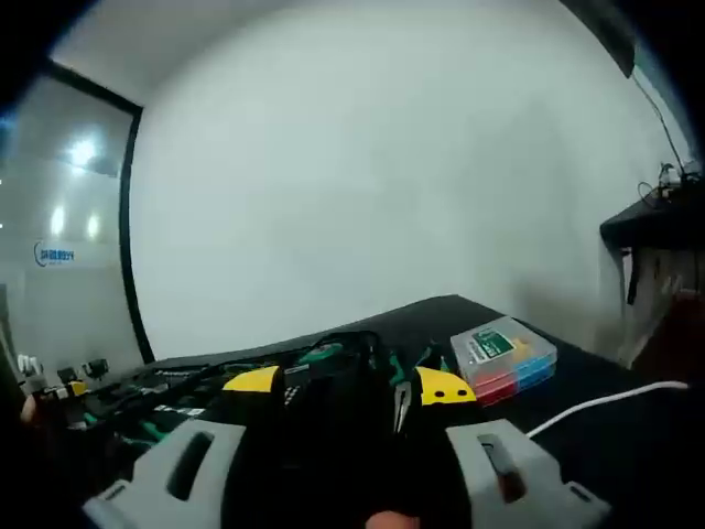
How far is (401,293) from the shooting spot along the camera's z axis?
59.5 centimetres

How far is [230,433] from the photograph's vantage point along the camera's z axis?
0.161 feet

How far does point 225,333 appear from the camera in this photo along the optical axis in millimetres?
676

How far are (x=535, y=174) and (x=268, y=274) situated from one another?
88.6cm

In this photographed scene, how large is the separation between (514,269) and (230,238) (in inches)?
33.87

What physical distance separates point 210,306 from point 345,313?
46.6 centimetres

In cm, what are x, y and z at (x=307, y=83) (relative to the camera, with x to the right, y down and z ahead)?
(-14.9, -64.0, 63.5)

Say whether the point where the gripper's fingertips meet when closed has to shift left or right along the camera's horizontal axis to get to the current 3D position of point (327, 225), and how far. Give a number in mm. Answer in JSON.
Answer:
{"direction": "left", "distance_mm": 71}

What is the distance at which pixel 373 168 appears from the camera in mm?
604

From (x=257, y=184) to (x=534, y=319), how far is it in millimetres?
952

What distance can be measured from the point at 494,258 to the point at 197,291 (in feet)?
3.115

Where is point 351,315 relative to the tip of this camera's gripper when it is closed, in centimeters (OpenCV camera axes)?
(-0.6, 8.4, 48.6)

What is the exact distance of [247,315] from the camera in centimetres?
66.2

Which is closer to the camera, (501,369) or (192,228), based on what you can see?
(501,369)

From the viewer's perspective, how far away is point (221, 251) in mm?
677

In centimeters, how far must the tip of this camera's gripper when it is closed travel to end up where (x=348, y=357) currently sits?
13.0

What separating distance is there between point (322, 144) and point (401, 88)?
33.0 cm

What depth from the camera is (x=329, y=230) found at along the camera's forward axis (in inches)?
24.53

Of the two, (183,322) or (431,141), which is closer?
(431,141)

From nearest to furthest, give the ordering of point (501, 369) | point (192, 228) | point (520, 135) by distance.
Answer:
point (501, 369), point (520, 135), point (192, 228)

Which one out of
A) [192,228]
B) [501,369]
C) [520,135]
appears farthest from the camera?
[192,228]

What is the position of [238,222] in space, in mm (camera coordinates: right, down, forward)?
(-350, -131, 667)

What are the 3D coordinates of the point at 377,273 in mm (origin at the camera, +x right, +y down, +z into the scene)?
(71, 26, 604)

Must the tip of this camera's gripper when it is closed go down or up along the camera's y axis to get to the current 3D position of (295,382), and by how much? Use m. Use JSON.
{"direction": "down", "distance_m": 0.067}

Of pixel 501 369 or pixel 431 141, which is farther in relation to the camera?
pixel 431 141

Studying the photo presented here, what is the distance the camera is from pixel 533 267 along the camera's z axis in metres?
0.528

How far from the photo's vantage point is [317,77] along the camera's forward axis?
630mm
